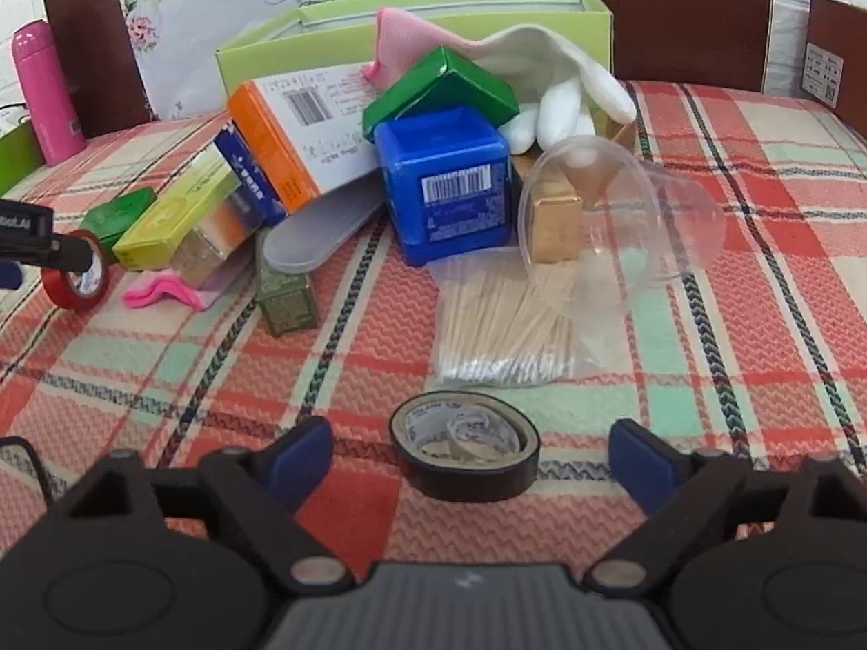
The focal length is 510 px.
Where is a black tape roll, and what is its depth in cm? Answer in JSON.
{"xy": [452, 438], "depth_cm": 14.3}
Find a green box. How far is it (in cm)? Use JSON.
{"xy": [441, 80], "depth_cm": 22.2}
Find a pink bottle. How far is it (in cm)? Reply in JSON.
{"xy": [54, 118], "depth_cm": 45.2}
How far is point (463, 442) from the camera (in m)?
0.142
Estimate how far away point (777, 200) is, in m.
0.265
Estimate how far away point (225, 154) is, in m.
0.219
